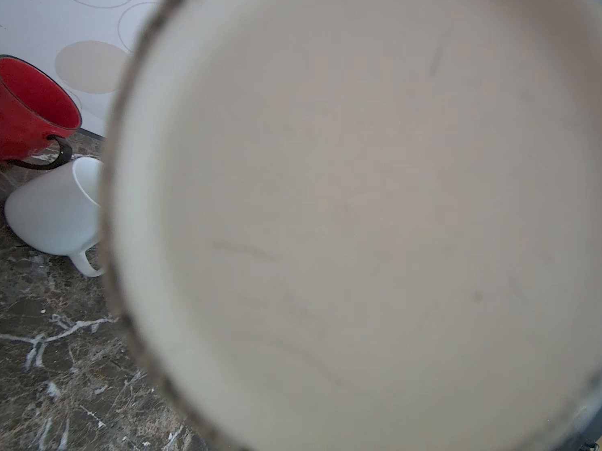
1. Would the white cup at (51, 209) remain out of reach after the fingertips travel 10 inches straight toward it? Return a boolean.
True
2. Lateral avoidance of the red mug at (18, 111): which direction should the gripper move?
Right
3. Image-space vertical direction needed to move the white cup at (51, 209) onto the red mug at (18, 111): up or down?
Up
